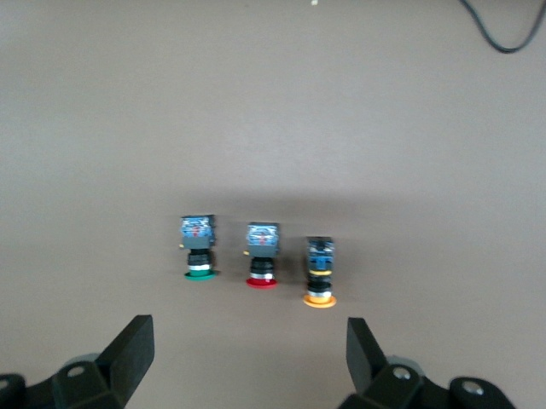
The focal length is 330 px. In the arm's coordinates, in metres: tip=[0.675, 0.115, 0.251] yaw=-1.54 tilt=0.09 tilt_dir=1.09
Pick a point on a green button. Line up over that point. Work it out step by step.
Green button: pixel (200, 248)
Where the gripper would land: (279, 241)
Offset right in the image ≈ -0.096 m
Offset up in the image ≈ -0.007 m
Image right, in the arm's axes = (cos(yaw), sin(yaw)) = (cos(-1.54), sin(-1.54)) = (0.031, -1.000)
Image up, in the arm's axes = (-sin(yaw), cos(yaw)) = (1.000, 0.031)
Move = offset right × image right + offset up × image up = -0.096 × (0.031, -1.000) + (-0.007) × (1.000, 0.031) = (-0.010, 0.096) m
Goal = tip + move = (0.675, 0.115) + (-0.010, 0.096) = (0.665, 0.211) m
Length of the move = √((-0.010)² + 0.096²) = 0.097 m
Already lined up (within 0.02 m)? 0.097 ≥ 0.02, so no
